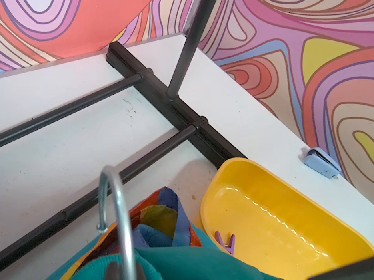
| distant one of the yellow tray near x=276, y=215, the surface at x=158, y=5 | The surface at x=158, y=5. |
| farther from lens, the surface at x=124, y=131 or the surface at x=183, y=17 | The surface at x=183, y=17. |
| depth at the surface at x=73, y=55 | 60 centimetres. |
